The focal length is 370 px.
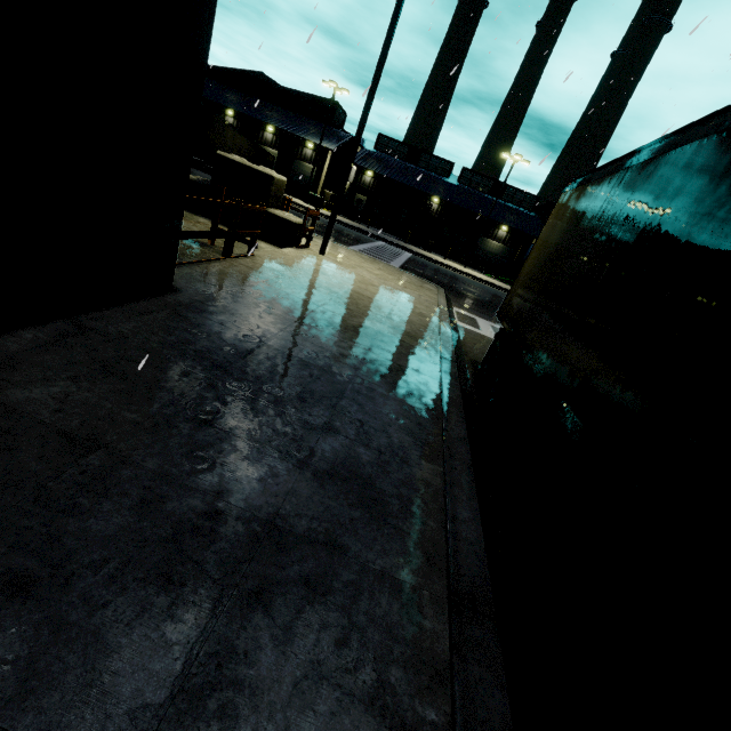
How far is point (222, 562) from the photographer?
2070mm

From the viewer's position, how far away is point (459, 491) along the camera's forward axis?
3416mm

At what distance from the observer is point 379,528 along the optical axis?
8.89ft

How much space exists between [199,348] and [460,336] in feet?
25.6

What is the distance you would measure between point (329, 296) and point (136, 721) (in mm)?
7200

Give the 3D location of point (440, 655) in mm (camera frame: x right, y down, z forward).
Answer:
(420, 1626, 2053)

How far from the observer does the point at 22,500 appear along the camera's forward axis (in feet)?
6.48

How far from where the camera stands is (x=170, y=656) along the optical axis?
1.62 m

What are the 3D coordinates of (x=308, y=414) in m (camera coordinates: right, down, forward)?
(-0.57, 0.49, 3.70)

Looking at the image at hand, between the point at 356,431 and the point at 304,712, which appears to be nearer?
the point at 304,712

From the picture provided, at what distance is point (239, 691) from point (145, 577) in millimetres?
716

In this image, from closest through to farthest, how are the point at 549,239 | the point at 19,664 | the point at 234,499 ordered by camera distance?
the point at 19,664 < the point at 234,499 < the point at 549,239

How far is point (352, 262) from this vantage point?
13422mm

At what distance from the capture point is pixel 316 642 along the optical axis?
1884 mm

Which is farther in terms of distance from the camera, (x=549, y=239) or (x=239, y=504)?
(x=549, y=239)

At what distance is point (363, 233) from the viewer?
3064 cm

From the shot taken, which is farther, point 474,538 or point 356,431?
point 356,431

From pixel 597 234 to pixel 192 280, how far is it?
19.1ft

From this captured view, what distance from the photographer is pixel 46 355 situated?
3059mm

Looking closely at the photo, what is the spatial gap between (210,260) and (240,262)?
82 centimetres

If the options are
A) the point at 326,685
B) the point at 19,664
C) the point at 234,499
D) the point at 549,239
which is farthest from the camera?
the point at 549,239

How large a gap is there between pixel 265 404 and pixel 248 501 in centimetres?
122

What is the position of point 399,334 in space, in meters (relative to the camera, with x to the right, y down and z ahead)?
(0.68, -0.63, 7.38)
